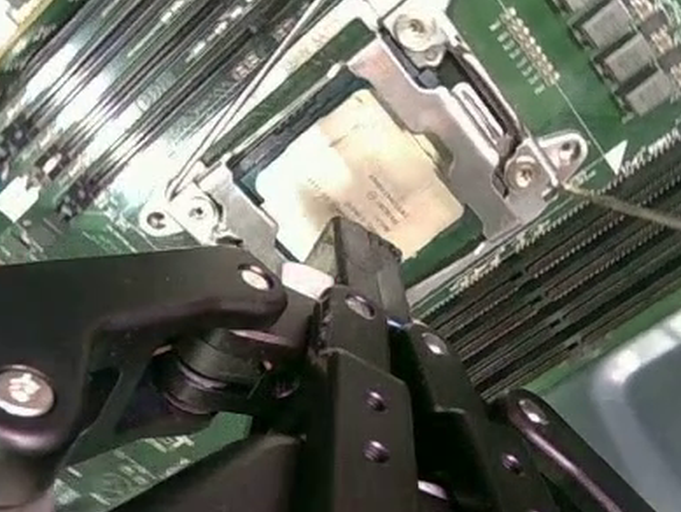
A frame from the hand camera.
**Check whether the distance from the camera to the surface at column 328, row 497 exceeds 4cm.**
yep

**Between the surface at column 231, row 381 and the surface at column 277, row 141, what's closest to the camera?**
The nearer one is the surface at column 231, row 381.

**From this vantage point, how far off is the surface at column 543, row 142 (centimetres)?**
Its depth is about 18.3cm.

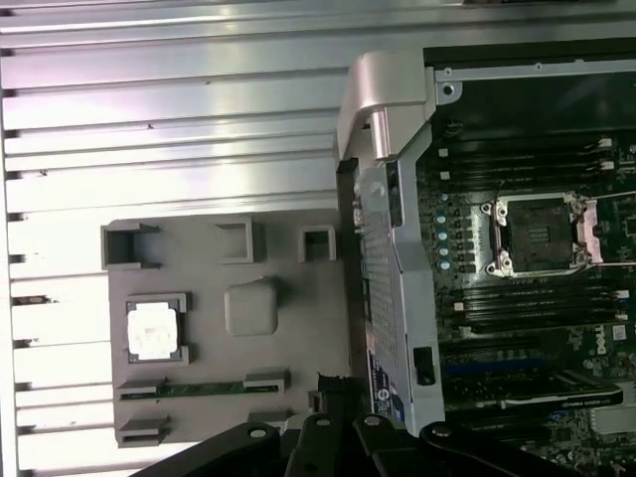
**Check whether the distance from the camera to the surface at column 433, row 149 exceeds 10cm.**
yep

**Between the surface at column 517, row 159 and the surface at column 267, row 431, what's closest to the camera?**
The nearer one is the surface at column 267, row 431.

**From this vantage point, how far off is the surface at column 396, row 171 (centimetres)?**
Its depth is about 22.3cm.

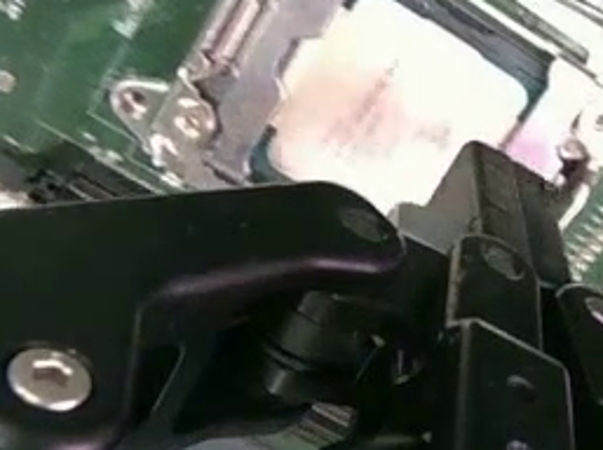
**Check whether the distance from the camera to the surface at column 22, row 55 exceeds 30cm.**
nope

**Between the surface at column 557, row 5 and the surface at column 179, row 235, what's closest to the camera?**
The nearer one is the surface at column 179, row 235.

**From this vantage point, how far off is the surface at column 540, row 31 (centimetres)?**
Its depth is about 18.2cm.

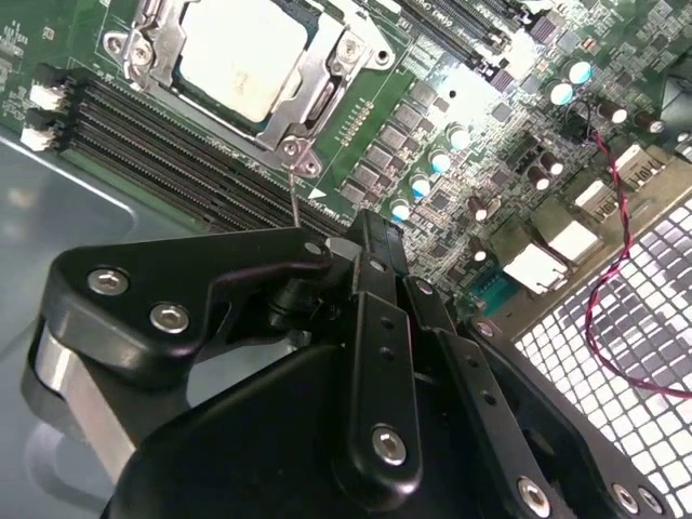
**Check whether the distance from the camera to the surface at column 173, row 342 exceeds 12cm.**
nope

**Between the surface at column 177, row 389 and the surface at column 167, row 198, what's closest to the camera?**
The nearer one is the surface at column 177, row 389.

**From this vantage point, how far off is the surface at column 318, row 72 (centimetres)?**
Its depth is about 17.1cm.

